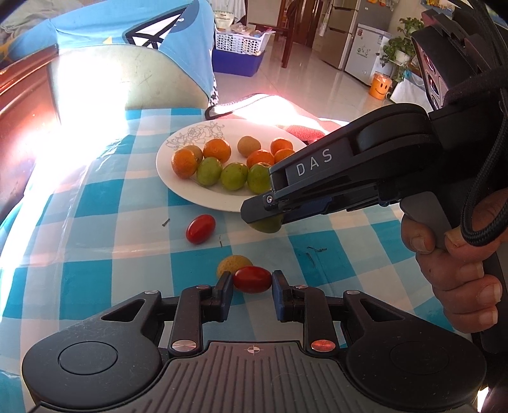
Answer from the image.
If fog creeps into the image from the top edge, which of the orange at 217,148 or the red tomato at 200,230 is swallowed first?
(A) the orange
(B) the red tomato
A
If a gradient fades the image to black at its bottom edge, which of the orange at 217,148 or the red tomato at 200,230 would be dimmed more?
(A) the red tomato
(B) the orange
A
